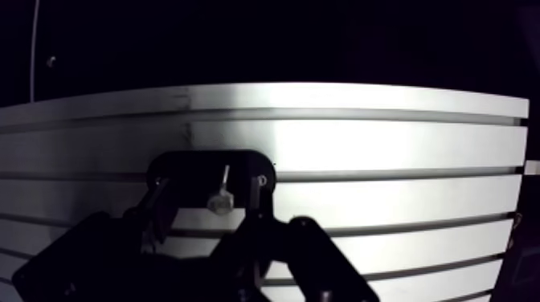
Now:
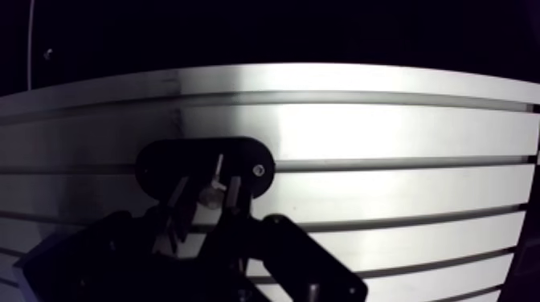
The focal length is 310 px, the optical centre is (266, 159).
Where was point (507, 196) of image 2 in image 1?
[495, 205]
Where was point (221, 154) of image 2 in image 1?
[227, 165]
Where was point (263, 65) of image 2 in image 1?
[267, 83]
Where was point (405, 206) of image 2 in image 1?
[397, 214]
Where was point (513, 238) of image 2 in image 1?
[501, 245]
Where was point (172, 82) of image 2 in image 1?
[183, 98]
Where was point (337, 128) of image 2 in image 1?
[334, 142]
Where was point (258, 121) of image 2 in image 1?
[262, 135]
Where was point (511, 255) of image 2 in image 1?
[500, 261]
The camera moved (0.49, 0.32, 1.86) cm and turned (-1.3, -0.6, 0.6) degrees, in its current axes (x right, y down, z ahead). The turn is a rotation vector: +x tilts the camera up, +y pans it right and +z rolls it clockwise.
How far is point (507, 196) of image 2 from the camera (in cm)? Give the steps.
Match in image 1: (495, 205)
Lens distortion: too large to triangulate
Estimated depth ≈ 22.6 cm
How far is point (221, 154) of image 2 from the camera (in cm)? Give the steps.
Match in image 1: (227, 165)
Lens distortion: small
With the camera's turn undone = (227, 165) rotated by (1.3, 0.6, -0.6) degrees = (230, 158)
Parallax in x = 230 − 221 = 9 px, too small to triangulate
Estimated depth ≈ 21.2 cm
